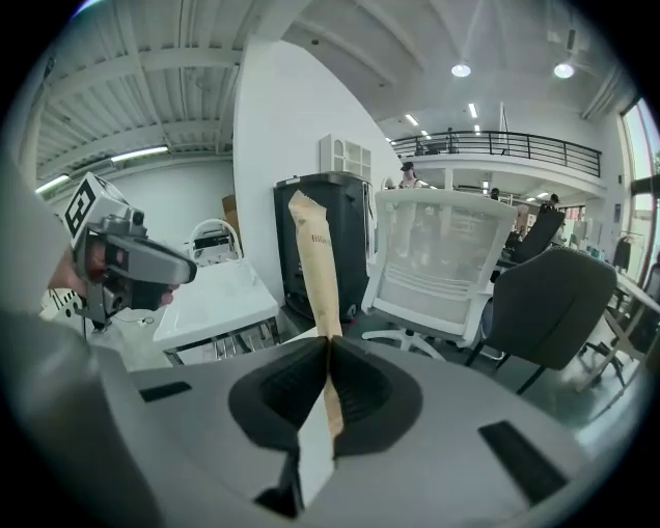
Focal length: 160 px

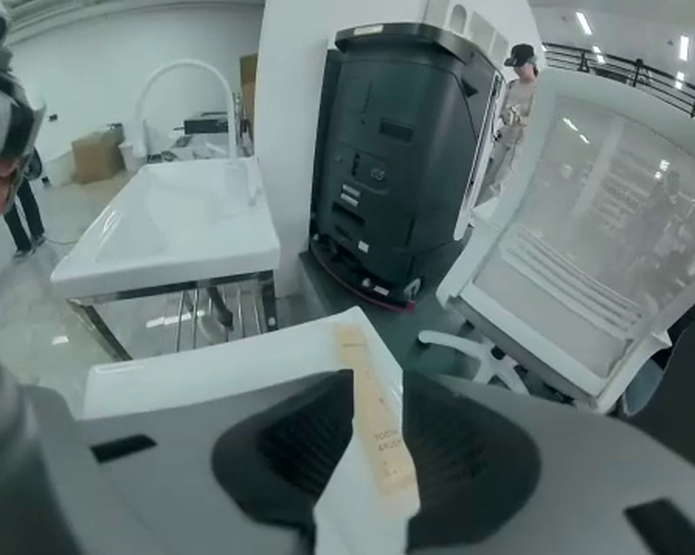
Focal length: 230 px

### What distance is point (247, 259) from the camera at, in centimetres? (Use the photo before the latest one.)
Point (247, 259) lies at roughly 103 centimetres from the camera.

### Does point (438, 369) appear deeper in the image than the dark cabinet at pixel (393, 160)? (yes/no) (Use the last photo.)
Yes.

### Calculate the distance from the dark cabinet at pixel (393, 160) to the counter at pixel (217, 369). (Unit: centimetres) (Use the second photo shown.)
The direct distance between the dark cabinet at pixel (393, 160) and the counter at pixel (217, 369) works out to 70 centimetres.

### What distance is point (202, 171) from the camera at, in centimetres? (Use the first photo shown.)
Relative to the camera, point (202, 171) sits at a depth of 277 centimetres.

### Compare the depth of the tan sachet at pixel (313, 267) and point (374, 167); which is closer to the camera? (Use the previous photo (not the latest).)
In the comparison between the tan sachet at pixel (313, 267) and point (374, 167), the closer to the camera is the tan sachet at pixel (313, 267).

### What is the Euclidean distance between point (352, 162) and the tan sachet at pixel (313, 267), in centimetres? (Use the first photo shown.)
Measured point to point, point (352, 162) and the tan sachet at pixel (313, 267) are 259 centimetres apart.

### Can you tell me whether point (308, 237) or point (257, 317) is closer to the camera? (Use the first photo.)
Looking at point (308, 237) and point (257, 317), what sits nearer the lens is point (308, 237).

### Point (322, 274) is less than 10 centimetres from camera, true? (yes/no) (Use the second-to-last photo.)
No.

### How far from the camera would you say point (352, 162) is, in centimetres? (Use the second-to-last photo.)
From the look of it, point (352, 162) is 215 centimetres from the camera.

